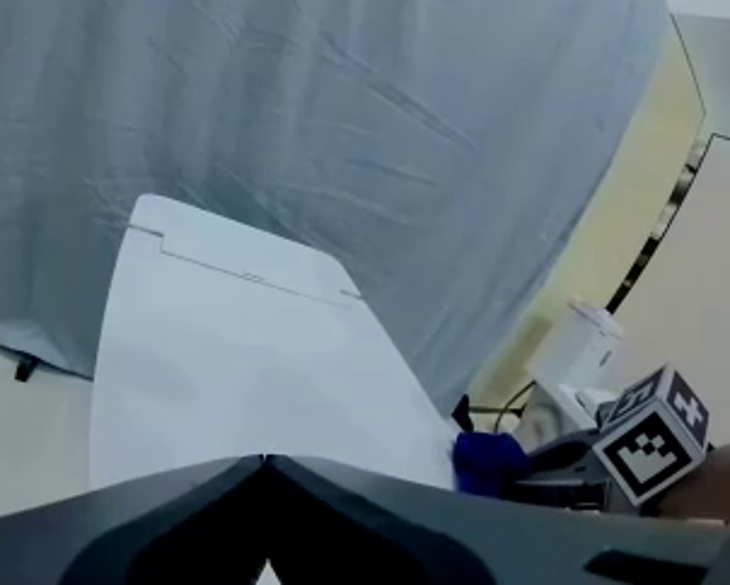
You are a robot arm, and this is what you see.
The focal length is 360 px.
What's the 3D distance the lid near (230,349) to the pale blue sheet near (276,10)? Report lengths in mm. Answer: 590 mm
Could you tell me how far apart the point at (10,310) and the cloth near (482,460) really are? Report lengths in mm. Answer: 922 mm
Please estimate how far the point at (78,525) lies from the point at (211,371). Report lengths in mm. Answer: 259 mm
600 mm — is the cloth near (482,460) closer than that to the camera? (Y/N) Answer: Y
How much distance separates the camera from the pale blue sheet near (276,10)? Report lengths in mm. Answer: 527 mm
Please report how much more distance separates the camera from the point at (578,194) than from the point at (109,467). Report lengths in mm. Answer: 950 mm
